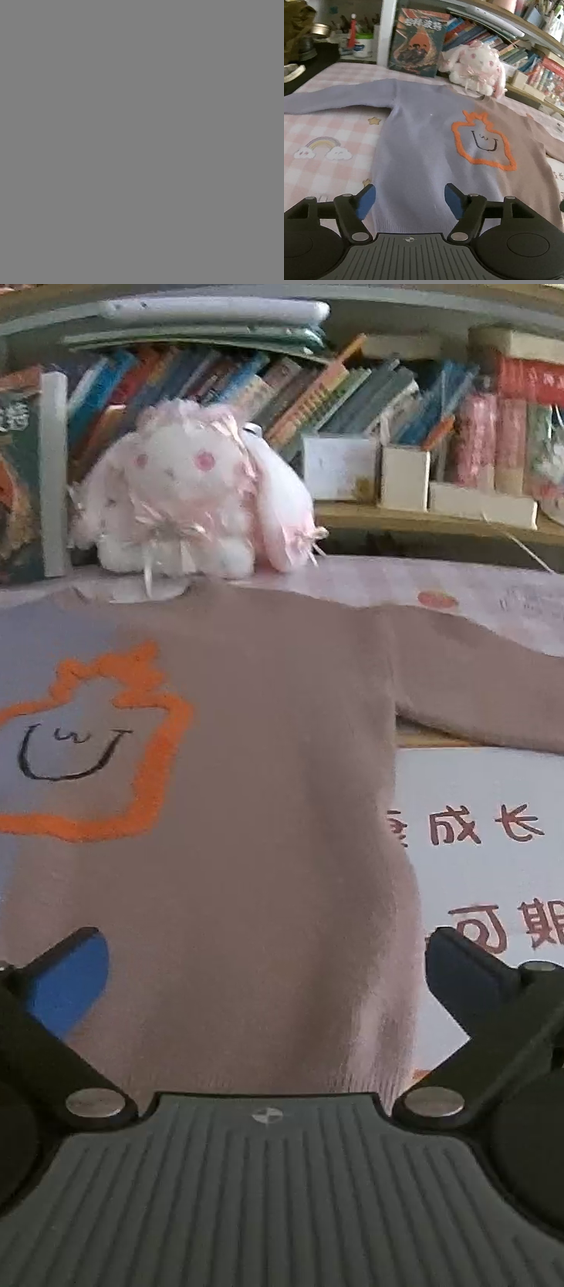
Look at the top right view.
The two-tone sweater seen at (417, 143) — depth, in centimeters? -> About 28.3cm
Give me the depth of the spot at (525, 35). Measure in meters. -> About 0.579m
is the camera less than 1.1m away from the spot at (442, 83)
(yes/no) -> Yes
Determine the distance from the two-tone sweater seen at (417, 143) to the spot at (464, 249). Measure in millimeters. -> About 236mm
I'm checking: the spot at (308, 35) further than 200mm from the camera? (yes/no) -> Yes
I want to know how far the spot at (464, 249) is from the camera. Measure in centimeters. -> About 5.1cm
